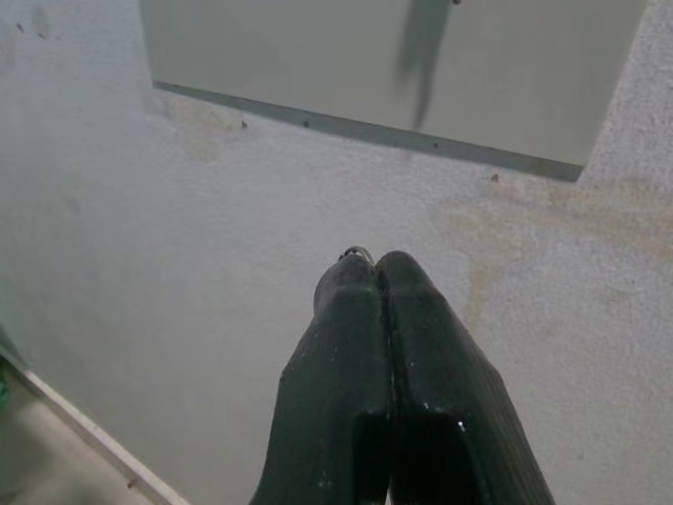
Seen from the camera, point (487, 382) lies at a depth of 2.5 inches.
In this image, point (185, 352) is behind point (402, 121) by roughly 9.5 inches.
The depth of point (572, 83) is 6.8 inches.
